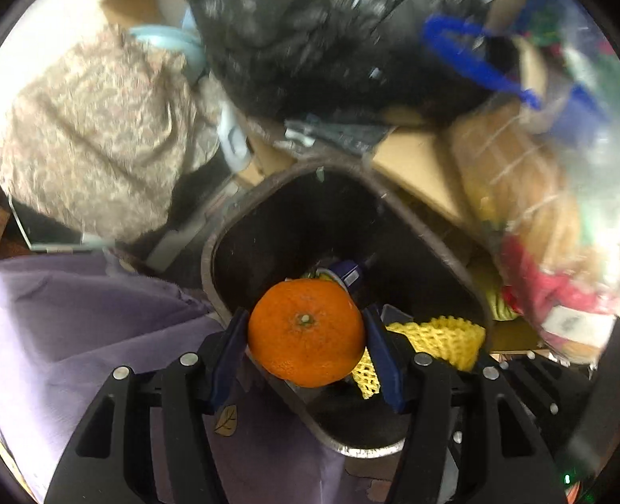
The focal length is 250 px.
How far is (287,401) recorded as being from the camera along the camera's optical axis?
7.45 inches

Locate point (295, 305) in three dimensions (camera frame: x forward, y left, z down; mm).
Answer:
(104, 6, 23)

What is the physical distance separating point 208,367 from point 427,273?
0.246m

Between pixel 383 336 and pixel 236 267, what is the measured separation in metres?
0.227

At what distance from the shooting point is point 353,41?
0.511ft

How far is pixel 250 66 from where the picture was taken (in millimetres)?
196

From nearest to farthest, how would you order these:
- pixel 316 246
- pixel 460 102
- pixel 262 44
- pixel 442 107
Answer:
1. pixel 262 44
2. pixel 460 102
3. pixel 442 107
4. pixel 316 246

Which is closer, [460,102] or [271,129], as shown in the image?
[460,102]

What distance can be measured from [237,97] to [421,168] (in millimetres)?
262

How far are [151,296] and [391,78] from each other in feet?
1.206

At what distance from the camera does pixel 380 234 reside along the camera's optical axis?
296mm

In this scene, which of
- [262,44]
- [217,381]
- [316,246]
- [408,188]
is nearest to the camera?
[217,381]

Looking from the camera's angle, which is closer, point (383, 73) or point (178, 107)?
point (383, 73)

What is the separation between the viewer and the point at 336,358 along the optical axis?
0.094 metres

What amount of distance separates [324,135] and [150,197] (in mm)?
421

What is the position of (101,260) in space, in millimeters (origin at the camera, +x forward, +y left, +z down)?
(321, 373, 17)

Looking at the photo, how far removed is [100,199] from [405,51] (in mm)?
582

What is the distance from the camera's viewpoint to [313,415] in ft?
0.617

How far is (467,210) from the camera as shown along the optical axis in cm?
26.6

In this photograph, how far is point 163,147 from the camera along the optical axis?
0.465 m

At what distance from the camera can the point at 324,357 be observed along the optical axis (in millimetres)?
93

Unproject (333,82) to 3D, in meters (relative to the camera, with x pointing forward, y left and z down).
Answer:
(0.202, -0.024, -0.169)
